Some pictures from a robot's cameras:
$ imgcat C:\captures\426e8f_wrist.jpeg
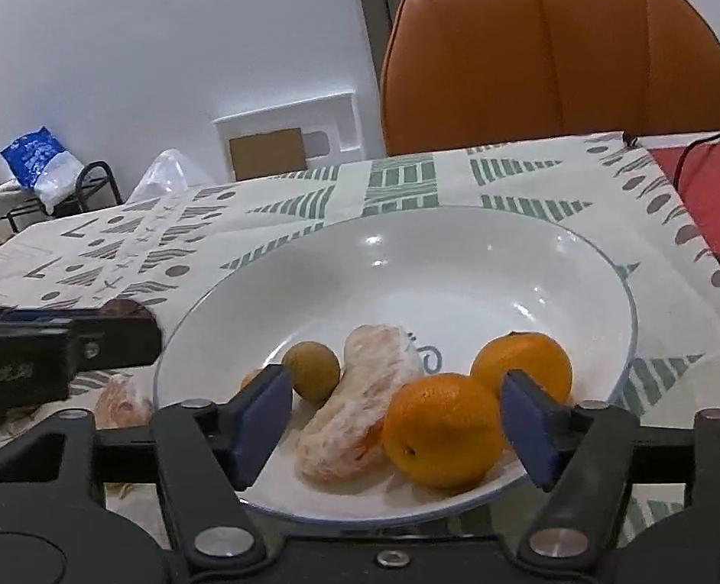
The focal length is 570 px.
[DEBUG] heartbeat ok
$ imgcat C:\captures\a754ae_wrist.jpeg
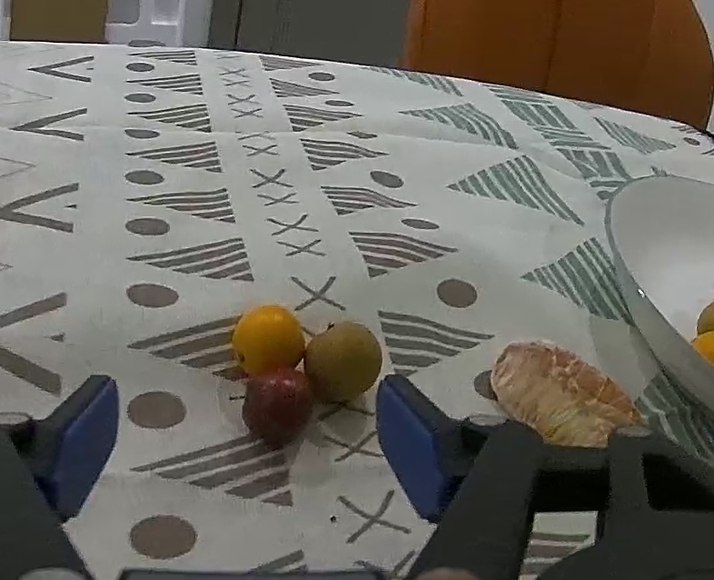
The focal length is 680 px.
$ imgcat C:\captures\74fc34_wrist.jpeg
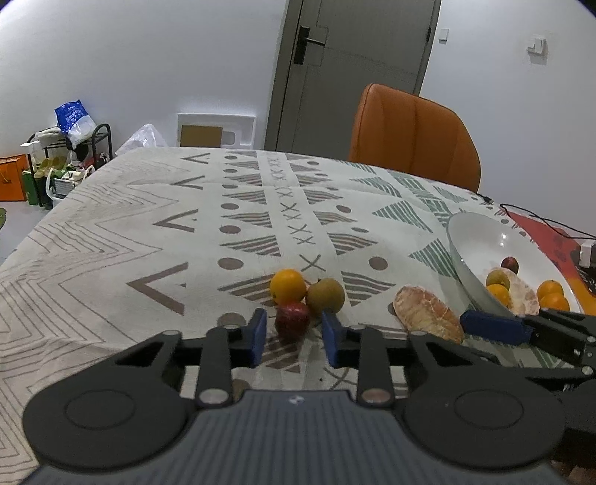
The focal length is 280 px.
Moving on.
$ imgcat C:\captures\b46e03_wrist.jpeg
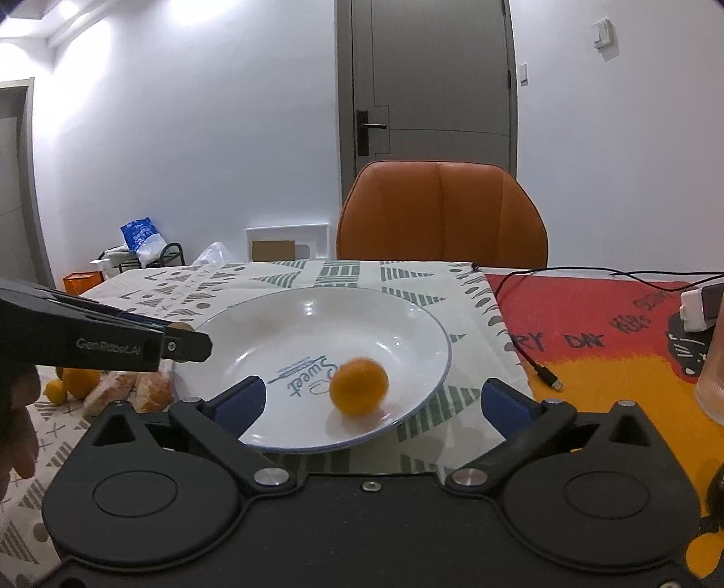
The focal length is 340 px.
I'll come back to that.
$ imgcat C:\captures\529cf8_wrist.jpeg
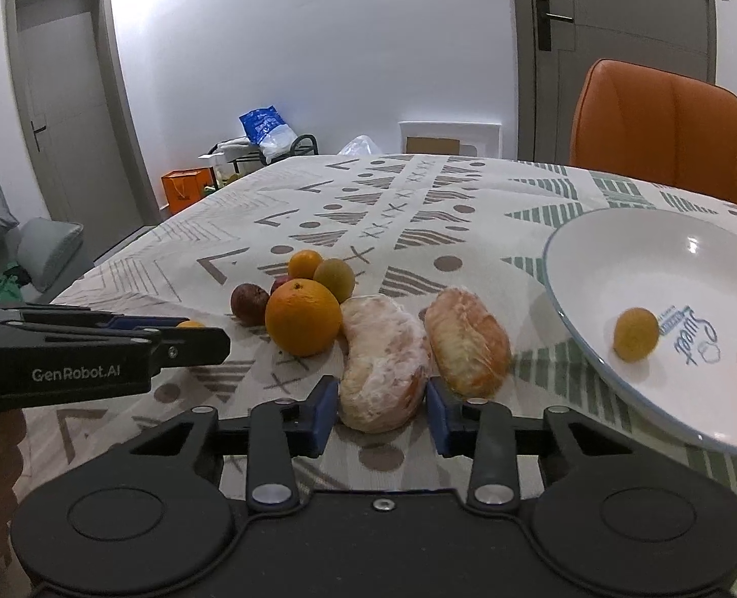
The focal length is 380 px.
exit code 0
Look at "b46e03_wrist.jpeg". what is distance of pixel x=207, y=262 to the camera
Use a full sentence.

In camera coordinates, pixel x=207, y=262 has a depth of 1581 mm.

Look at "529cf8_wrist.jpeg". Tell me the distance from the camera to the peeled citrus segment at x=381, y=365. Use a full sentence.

The distance between the lens and the peeled citrus segment at x=381, y=365 is 142 mm.

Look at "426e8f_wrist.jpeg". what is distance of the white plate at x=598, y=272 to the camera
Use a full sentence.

The camera is separated from the white plate at x=598, y=272 by 235 mm.

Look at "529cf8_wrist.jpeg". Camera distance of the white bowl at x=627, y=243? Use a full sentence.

The white bowl at x=627, y=243 lies at roughly 210 mm from the camera.

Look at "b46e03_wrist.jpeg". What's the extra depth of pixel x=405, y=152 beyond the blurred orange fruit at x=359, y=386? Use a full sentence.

Along the optical axis, pixel x=405, y=152 is offset behind the blurred orange fruit at x=359, y=386 by 1330 mm.

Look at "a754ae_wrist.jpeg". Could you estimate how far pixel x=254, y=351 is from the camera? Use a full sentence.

Measured from the camera, pixel x=254, y=351 is 216 mm away.

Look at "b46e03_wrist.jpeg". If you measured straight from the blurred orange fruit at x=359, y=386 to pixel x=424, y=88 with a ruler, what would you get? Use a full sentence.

The segment joining the blurred orange fruit at x=359, y=386 and pixel x=424, y=88 has a length of 1622 mm.

